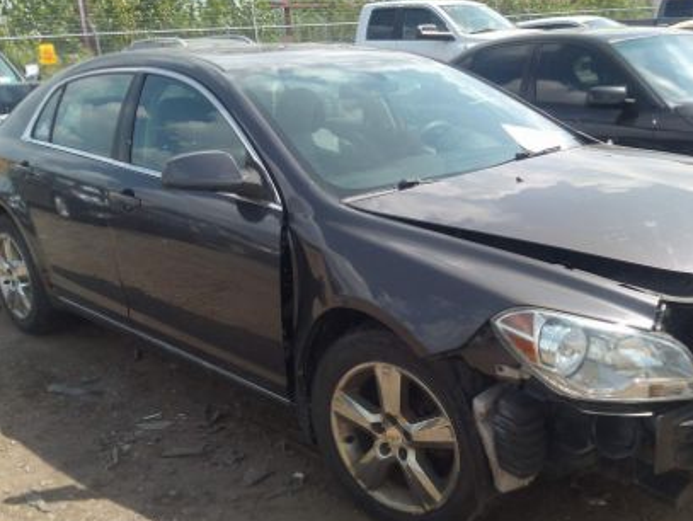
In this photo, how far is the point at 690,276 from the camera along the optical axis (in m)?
2.47

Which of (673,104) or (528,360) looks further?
(673,104)

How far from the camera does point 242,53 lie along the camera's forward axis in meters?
4.02

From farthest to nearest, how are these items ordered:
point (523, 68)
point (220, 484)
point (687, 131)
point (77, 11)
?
1. point (77, 11)
2. point (523, 68)
3. point (687, 131)
4. point (220, 484)

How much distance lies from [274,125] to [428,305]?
1.15m

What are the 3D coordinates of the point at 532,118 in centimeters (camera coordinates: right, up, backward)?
(93, 71, -412)

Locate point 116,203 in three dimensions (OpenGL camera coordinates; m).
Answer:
(-1.07, 0.27, -3.99)

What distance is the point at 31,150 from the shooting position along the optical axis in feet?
15.8

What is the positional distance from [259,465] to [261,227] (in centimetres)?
107

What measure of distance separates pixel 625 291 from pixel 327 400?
1161 millimetres

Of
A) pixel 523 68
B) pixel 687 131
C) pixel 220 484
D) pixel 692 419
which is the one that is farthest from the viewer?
pixel 523 68

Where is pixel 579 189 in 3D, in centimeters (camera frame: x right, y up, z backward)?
(89, 27, -312)

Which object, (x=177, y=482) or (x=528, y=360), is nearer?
(x=528, y=360)

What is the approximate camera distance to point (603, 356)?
7.69ft

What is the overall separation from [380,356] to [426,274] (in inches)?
13.1

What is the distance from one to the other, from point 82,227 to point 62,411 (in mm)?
934

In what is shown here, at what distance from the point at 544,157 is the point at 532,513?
5.10 feet

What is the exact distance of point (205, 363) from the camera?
3.73 m

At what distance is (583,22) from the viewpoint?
15795 millimetres

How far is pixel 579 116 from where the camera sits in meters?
5.97

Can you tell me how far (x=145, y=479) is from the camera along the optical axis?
355 cm

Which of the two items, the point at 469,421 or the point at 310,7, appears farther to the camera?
the point at 310,7

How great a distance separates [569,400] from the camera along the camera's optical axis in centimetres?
232
